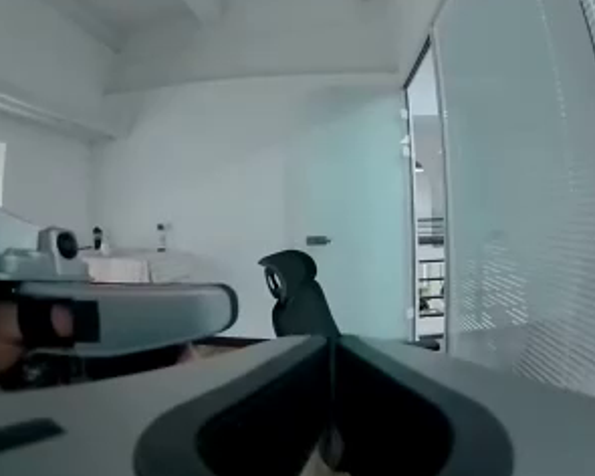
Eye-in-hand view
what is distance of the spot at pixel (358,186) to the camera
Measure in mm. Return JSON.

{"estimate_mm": 2539}

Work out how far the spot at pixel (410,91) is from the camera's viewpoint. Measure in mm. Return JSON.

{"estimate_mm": 2353}

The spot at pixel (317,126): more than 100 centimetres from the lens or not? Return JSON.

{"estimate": true}

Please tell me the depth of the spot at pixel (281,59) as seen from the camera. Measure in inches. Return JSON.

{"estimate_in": 102.7}

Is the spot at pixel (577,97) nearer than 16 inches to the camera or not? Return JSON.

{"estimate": false}

